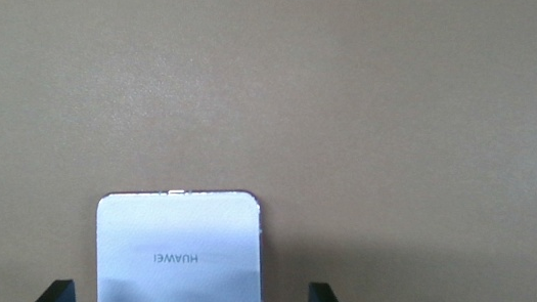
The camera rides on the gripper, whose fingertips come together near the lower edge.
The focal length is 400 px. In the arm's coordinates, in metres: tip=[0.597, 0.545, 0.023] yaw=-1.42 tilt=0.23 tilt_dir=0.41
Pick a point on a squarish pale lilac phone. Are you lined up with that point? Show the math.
Squarish pale lilac phone: pixel (179, 288)
Where the gripper would land: (198, 285)
Error right in the picture ≈ -0.009 m
Error up in the picture ≈ -0.001 m
Picture right, in the arm's axes = (cos(yaw), sin(yaw)) = (cos(-1.42), sin(-1.42)) = (0.150, -0.989)
Picture up, in the arm's axes = (-sin(yaw), cos(yaw)) = (0.989, 0.150)
Move = error right × picture right + error up × picture up = -0.009 × (0.150, -0.989) + (-0.001) × (0.989, 0.150) = (-0.002, 0.009) m
Goal = tip + move = (0.597, 0.545) + (-0.002, 0.009) = (0.595, 0.554) m
Distance to move = √((-0.002)² + 0.009²) = 0.009 m
Lined up (within 0.02 m)? 0.009 < 0.02, so yes
